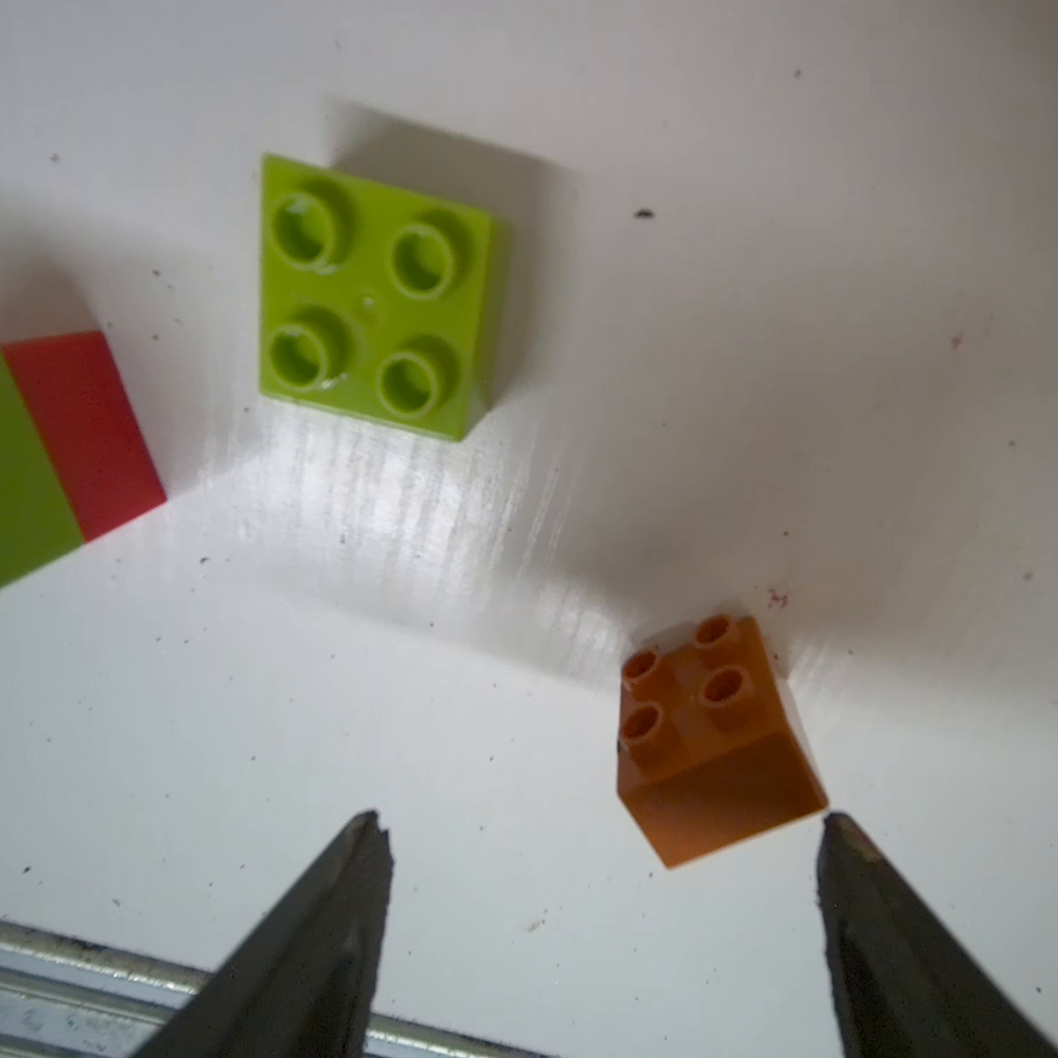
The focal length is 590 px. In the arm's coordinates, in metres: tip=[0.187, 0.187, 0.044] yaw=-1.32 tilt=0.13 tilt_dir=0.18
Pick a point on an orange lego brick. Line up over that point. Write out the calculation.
Orange lego brick: at (718, 742)
Where the gripper would land: (600, 700)
Error right in the image ≈ 0.019 m
Error up in the image ≈ 0.015 m (as if seen from straight overhead; perspective puts the point's pixel below the landing spot)
Image right, in the arm's axes = (cos(yaw), sin(yaw)) = (cos(-1.32), sin(-1.32)) = (0.248, -0.969)
Image up, in the arm's axes = (-sin(yaw), cos(yaw)) = (0.969, 0.248)
Move = error right · image right + error up · image up = 0.019 · (0.248, -0.969) + 0.015 · (0.969, 0.248) = (0.019, -0.015) m
Target = tip + move = (0.187, 0.187) + (0.019, -0.015) = (0.206, 0.172) m
Length of the move = √(0.019² + (-0.015)²) = 0.024 m
Already lined up (within 0.02 m)? 0.024 ≥ 0.02, so no
